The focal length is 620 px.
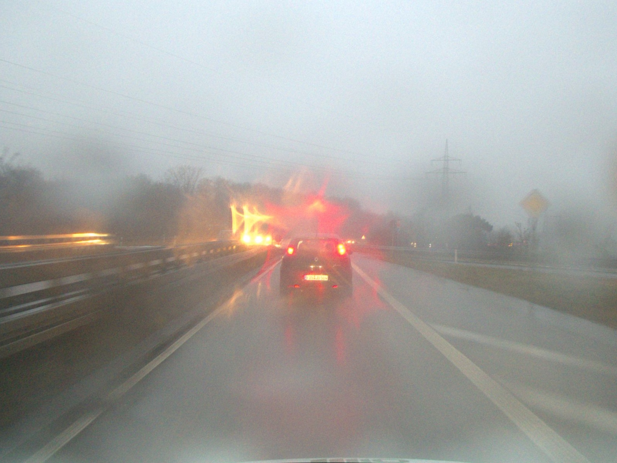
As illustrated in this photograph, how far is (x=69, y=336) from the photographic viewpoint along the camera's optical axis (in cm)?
800

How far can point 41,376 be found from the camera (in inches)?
234

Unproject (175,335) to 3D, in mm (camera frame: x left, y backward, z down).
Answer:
(1933, -9122, 1440)

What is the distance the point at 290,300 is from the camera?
12.9 meters

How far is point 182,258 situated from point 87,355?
7.36 meters

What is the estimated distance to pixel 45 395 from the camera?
5505 mm

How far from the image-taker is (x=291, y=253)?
13.1 metres

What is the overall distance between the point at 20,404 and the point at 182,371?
2.04 meters

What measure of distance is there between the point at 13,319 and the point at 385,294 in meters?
10.5

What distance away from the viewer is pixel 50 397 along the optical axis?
17.9 ft

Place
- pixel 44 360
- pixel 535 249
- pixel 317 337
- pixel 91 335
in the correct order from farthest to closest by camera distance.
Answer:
pixel 535 249, pixel 317 337, pixel 91 335, pixel 44 360

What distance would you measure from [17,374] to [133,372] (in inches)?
43.4

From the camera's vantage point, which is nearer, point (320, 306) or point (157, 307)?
point (157, 307)

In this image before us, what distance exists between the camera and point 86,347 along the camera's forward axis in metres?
7.44

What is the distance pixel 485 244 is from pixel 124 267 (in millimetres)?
10931

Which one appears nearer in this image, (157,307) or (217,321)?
(217,321)

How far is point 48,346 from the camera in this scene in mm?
6954

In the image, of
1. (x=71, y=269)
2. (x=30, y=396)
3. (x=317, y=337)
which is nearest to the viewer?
(x=30, y=396)

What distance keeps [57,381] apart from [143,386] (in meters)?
0.98

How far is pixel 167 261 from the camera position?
42.0 feet

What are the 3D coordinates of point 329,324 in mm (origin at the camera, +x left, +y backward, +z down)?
(-436, -12835, 1831)

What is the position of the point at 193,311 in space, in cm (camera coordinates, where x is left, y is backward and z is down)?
(207, -1131, 137)

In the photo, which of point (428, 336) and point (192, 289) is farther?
point (192, 289)
